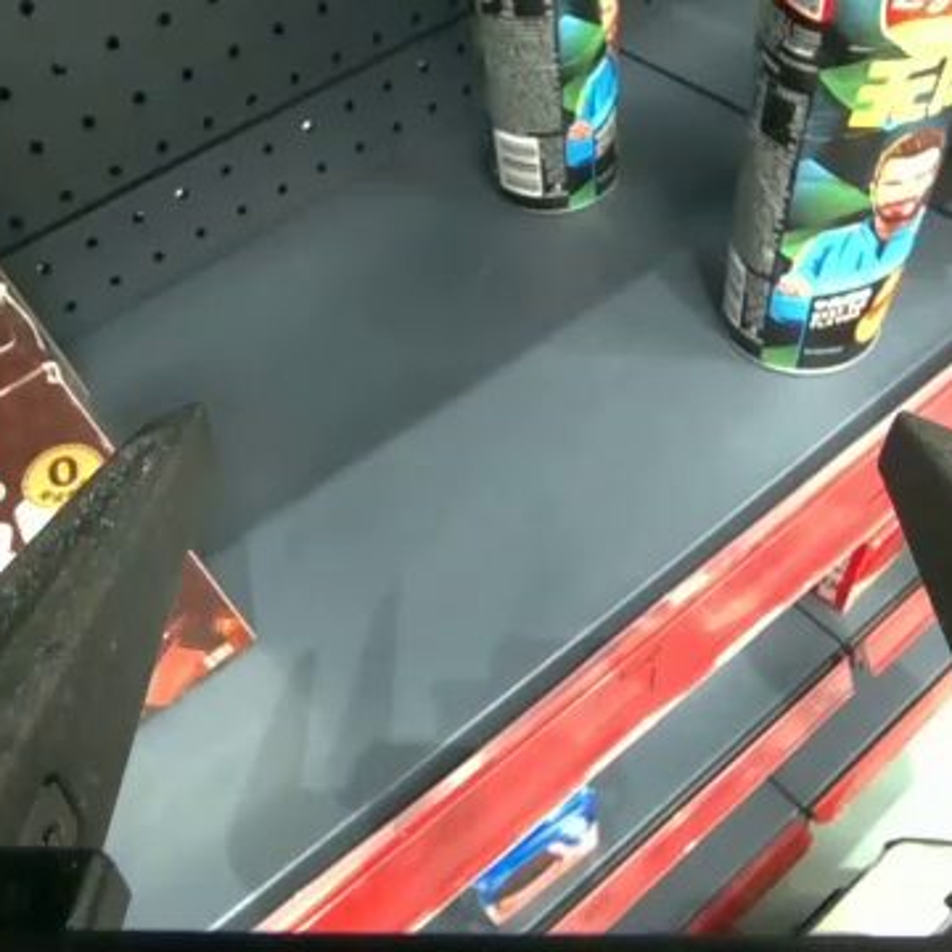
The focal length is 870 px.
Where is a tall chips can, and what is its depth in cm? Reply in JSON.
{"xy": [868, 62], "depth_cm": 25.3}
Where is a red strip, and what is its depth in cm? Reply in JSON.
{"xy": [757, 757], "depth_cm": 68.8}
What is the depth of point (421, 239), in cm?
44.2
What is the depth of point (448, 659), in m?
0.31
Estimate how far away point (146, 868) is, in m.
0.27
